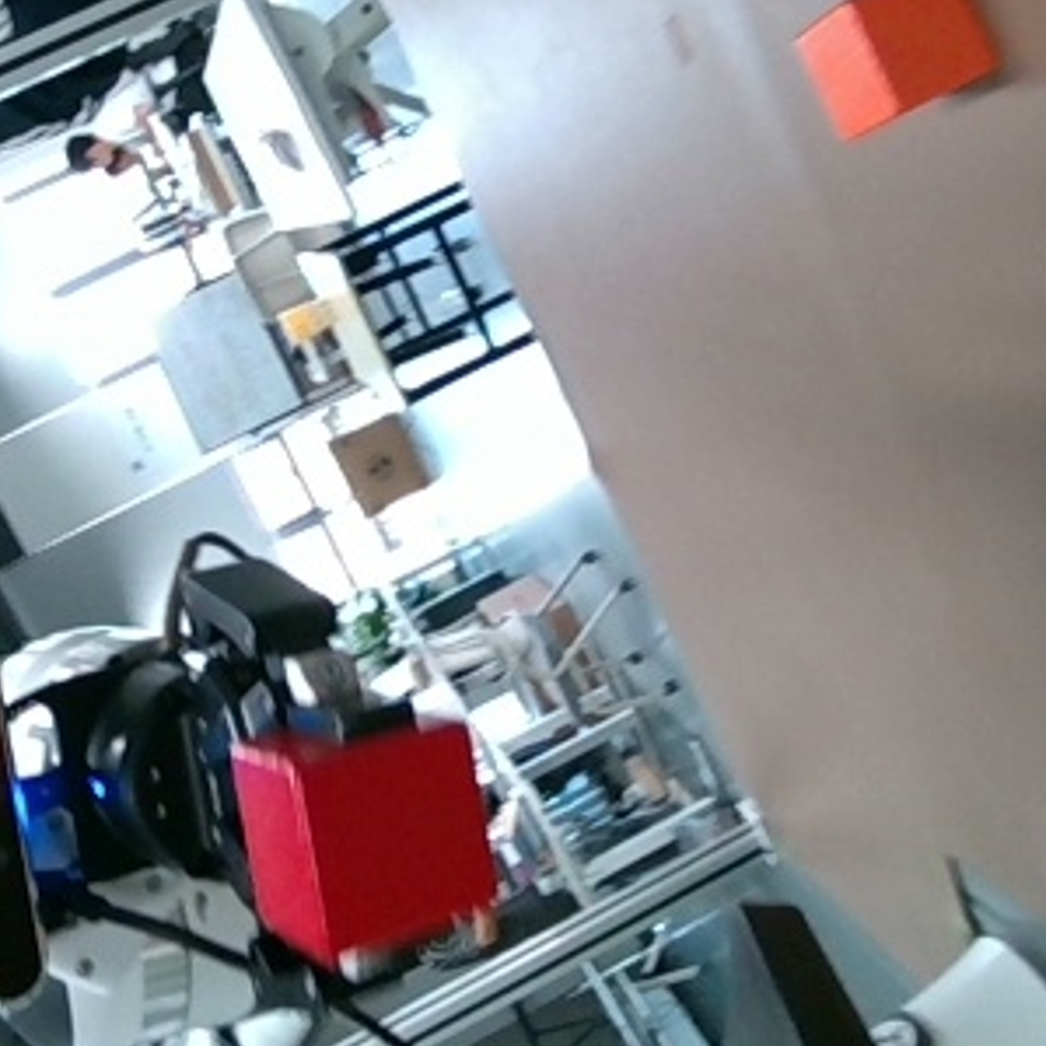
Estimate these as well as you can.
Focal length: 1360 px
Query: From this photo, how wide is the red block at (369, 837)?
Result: 58 mm
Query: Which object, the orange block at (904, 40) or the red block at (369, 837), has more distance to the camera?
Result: the orange block
